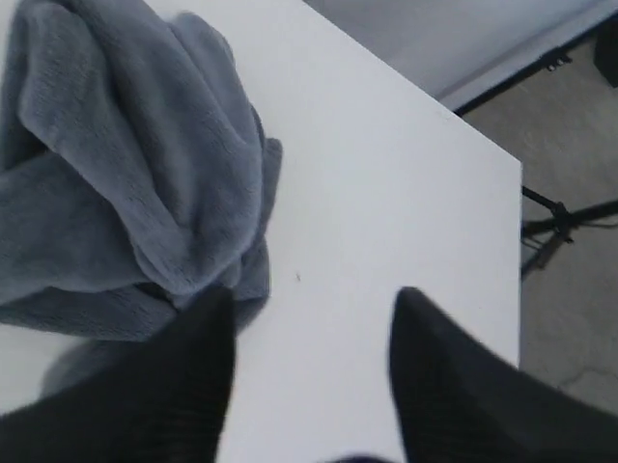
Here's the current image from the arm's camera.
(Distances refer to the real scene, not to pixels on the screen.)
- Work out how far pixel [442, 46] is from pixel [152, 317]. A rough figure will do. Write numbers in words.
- thirty-nine inches
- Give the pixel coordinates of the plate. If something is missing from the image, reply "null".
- null
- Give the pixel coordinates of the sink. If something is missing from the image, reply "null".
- null
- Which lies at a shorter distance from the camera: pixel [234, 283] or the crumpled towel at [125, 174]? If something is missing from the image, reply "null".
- the crumpled towel at [125, 174]
